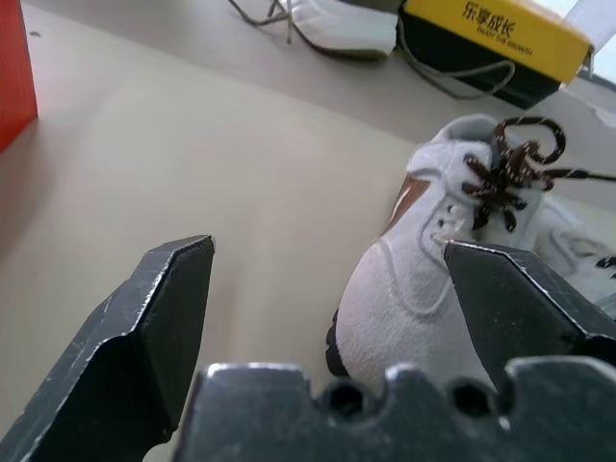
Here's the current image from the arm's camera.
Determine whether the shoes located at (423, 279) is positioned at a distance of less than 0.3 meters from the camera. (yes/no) yes
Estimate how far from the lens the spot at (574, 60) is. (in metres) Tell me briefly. Close to 0.378 meters.
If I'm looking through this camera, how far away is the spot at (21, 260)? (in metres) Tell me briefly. 0.143 meters from the camera.
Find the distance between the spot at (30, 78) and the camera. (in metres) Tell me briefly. Around 0.178 meters.
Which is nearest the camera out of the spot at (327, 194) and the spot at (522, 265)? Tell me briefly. the spot at (522, 265)
